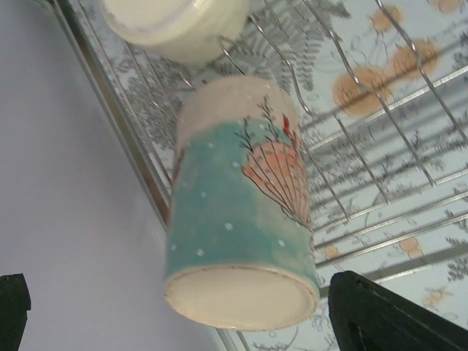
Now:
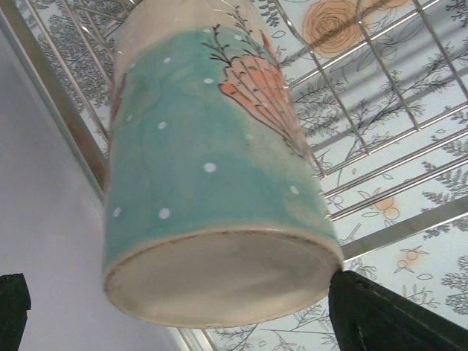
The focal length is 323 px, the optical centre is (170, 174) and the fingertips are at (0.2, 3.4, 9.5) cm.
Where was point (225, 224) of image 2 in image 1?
[234, 262]
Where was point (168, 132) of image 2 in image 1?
[207, 200]
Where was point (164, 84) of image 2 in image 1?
[207, 164]
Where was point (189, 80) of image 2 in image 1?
[223, 163]
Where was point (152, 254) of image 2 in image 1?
[193, 276]
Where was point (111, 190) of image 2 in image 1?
[171, 231]
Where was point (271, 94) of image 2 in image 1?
[280, 172]
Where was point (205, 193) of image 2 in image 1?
[224, 242]
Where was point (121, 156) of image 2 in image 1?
[178, 211]
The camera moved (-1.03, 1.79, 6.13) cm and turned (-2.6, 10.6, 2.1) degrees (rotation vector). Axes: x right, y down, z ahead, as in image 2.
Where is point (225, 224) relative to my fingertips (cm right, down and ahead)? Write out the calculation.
Match in image 1: (234, 262)
Lens distortion: small
With the camera's turn undone = (234, 262) rotated by (2.6, -10.6, -2.1) degrees = (176, 244)
Disparity in x = 176 − 225 = -49 px
Pixels from centre = 176 − 170 = 6 px
Depth = (focal length × move right − pixels from centre × move ahead) / disparity = (323 × (-1.03) − 6 × 6.13) / (-49) = (-332.69 − 36.78) / (-49) = -369.47 / (-49) = 7.5 cm
Right of the camera = (x − centre x) × depth / focal length = (225 − 170) × 7.5 / 323 = 1.3 cm
Down from the camera = (y − centre y) × depth / focal length = (224 − 174) × 7.5 / 323 = 1.2 cm
Offset = (right, down, depth) − fingertips = (1.3, 1.2, 7.5) − (0.2, 3.4, 9.5) = (1.1, -2.2, -2.0) cm
If I closed now, would that point be between the fingertips? no
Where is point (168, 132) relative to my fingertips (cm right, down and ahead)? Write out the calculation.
Match in image 1: (207, 200)
Lens distortion: small
With the camera's turn undone = (207, 200) rotated by (2.6, -10.6, -2.1) degrees = (148, 185)
Disparity in y = 185 − 132 = 53 px
Pixels from centre = 185 − 174 = 11 px
Depth = (focal length × move down − pixels from centre × move ahead) / disparity = (323 × 1.79 − 11 × 6.13) / 53 = (578.17 − 67.43) / 53 = 510.74 / 53 = 9.6 cm
Right of the camera = (x − centre x) × depth / focal length = (168 − 170) × 9.6 / 323 = -0.1 cm
Down from the camera = (y − centre y) × depth / focal length = (132 − 174) × 9.6 / 323 = -1.2 cm
Offset = (right, down, depth) − fingertips = (-0.1, -1.2, 9.6) − (0.2, 3.4, 9.5) = (-0.3, -4.6, 0.1) cm
If I closed now, would that point be between the fingertips? no
